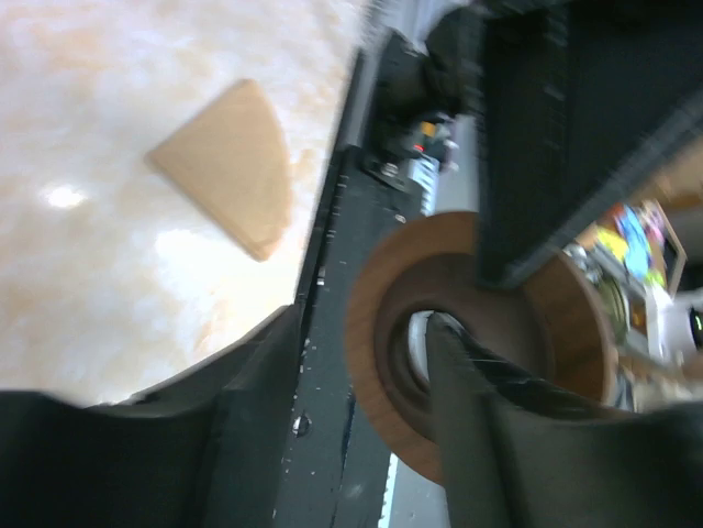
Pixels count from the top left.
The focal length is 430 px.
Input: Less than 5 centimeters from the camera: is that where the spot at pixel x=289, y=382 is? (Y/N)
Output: N
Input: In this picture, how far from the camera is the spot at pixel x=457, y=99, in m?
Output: Approximately 0.394 meters
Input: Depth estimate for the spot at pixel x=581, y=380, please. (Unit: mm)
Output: Approximately 127 millimeters
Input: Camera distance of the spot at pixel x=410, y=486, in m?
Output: Approximately 0.408 meters
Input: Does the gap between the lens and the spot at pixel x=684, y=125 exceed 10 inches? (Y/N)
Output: N
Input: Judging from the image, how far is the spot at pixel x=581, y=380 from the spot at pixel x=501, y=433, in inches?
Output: Approximately 3.0 inches
